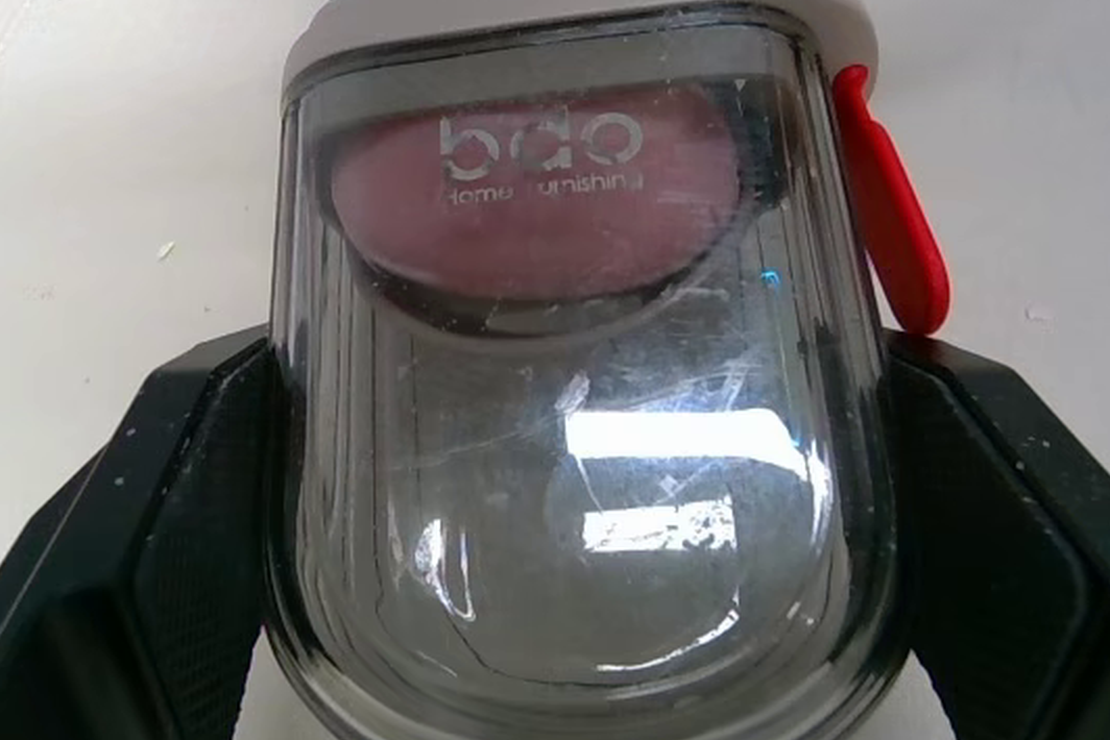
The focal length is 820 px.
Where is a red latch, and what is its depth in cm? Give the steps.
Pixel: (889, 207)
Endpoints: (835, 83), (936, 332)
Size in the image = sqrt((936 - 835)**2 + (332 - 83)**2) = 269 px
Physical size ~ 3.1 cm
Depth = focal length * physical size / size in the image = 820 * 3.1 / 269 = 9.4 cm
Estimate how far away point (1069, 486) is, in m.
0.061
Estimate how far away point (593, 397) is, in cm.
8.1
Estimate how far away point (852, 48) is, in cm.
9.5
